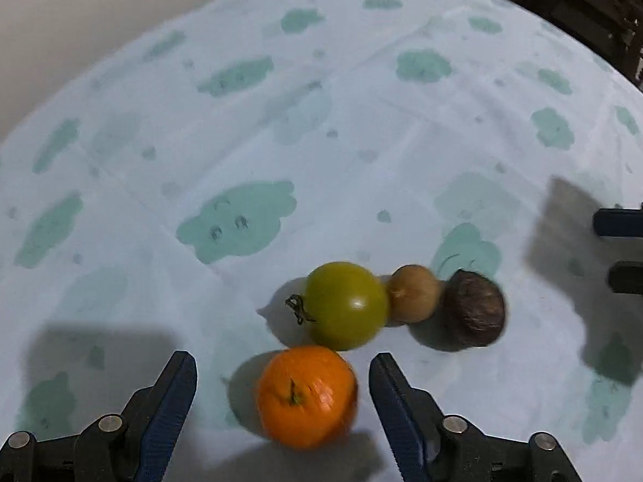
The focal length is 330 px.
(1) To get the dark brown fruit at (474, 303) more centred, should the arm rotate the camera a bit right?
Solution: Yes.
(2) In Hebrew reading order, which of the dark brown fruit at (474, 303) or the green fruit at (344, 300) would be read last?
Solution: The green fruit.
